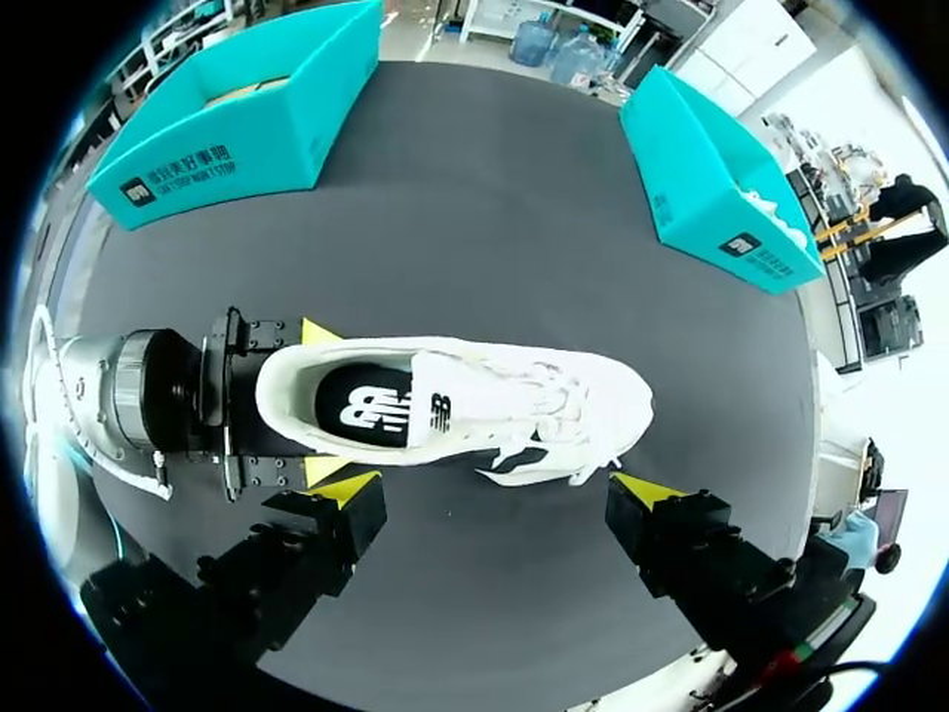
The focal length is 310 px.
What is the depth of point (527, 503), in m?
0.26
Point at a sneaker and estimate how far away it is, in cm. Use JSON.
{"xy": [531, 414], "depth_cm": 18.2}
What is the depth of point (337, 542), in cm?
6.5
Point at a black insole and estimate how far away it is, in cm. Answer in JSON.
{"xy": [364, 399], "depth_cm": 20.1}
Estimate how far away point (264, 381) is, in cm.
12.4
